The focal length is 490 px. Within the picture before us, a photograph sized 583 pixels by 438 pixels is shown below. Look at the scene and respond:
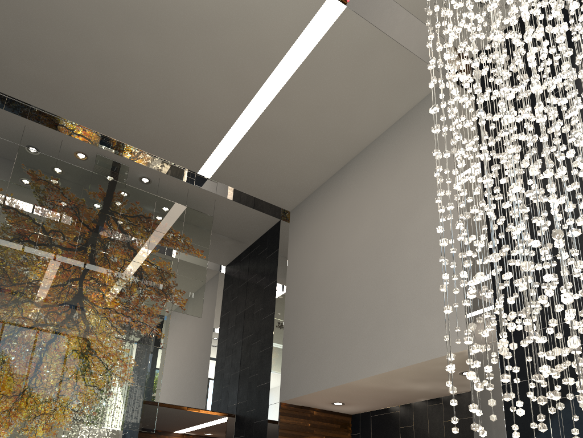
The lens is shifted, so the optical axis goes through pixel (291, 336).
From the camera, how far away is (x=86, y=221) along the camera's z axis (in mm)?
6530

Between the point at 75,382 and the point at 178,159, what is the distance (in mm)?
3349

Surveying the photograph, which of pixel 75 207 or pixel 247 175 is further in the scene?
pixel 247 175

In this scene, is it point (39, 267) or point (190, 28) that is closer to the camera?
point (190, 28)

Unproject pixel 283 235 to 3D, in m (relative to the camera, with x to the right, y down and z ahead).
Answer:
(-0.13, -1.65, 8.00)

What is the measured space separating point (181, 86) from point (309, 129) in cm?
162

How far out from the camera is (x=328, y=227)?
270 inches

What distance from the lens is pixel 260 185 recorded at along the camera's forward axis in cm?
736

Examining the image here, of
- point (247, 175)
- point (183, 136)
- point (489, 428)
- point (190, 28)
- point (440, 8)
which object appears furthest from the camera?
point (247, 175)

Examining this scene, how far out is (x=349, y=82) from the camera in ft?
18.1

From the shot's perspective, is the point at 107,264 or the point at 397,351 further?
the point at 107,264

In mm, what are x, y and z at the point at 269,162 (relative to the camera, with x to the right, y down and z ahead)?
(-307, -2439, 6879)

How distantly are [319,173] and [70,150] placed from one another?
11.4ft

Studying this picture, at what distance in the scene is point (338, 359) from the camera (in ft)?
19.6

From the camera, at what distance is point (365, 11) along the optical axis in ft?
15.5

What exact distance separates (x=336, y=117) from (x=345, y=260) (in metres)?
1.75

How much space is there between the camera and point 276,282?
7.85m

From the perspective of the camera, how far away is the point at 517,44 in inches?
132

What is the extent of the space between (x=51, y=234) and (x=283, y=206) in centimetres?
342

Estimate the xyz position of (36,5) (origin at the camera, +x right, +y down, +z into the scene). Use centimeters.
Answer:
(-251, -326, 484)

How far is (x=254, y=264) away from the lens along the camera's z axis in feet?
28.6

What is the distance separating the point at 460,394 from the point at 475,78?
3.94 metres

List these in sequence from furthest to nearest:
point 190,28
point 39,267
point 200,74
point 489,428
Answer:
point 39,267
point 200,74
point 190,28
point 489,428
